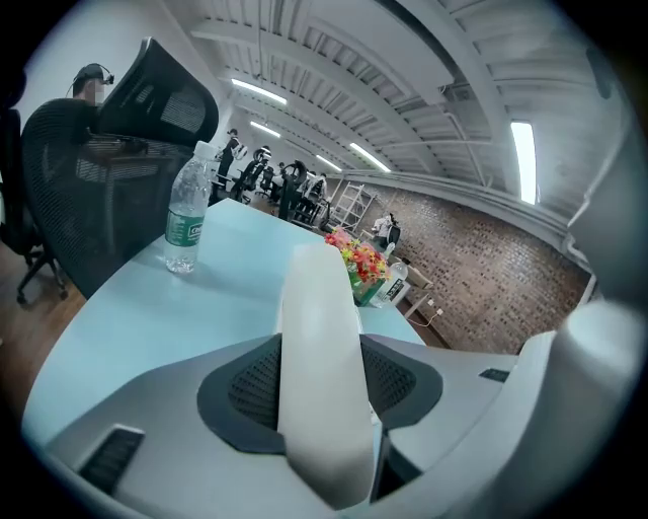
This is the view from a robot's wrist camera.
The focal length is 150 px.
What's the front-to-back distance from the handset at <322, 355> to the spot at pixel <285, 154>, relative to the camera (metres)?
about 4.36 m
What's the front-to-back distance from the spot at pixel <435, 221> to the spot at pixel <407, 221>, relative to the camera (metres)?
about 0.67 m
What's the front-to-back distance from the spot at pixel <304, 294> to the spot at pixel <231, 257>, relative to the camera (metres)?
about 0.23 m
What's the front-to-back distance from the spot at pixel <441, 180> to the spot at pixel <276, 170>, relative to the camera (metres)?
about 2.10 m
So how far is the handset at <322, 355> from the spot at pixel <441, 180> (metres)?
about 3.86 m
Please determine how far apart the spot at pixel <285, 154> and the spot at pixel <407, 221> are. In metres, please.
about 4.33 m
